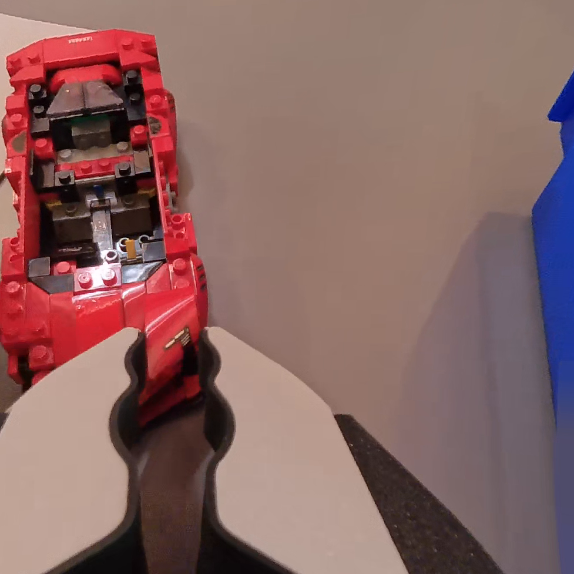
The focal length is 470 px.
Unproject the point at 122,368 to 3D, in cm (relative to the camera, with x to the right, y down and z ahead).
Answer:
(-3.8, 1.9, 10.0)

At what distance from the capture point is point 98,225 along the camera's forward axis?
176mm

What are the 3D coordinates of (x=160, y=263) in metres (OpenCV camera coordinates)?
(-0.044, -0.007, 0.157)

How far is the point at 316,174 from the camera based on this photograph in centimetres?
22.5

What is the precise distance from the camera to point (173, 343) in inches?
5.39

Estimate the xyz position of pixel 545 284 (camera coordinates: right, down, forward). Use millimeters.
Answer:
(88, 3, 198)

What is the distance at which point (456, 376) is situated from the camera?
0.18 m

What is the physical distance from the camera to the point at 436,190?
227 mm

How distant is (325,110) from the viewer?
0.819 feet

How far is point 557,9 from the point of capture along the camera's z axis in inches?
12.19

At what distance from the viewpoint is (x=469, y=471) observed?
158mm

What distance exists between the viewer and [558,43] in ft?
0.96
